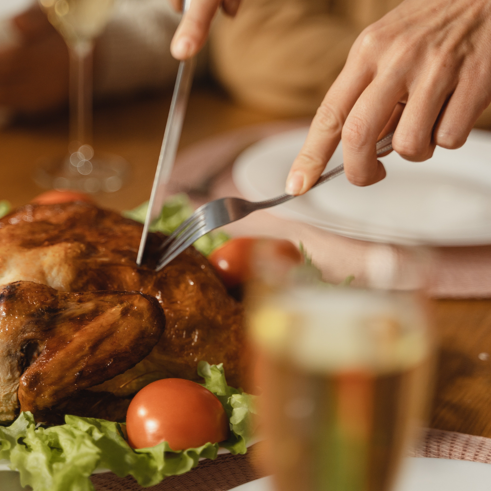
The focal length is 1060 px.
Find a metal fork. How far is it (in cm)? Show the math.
Pixel: (235, 213)
Edge pixels: (162, 244), (391, 140)
Size in pixels = sqrt((391 - 162)**2 + (244 - 140)**2) = 252 px
Real size ~ 16.5 cm
Depth = focal length * real size / size in pixels = 1060 * 16.5 / 252 = 69.4 cm
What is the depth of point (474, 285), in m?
0.86
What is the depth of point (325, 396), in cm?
45.8
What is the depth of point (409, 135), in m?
0.67
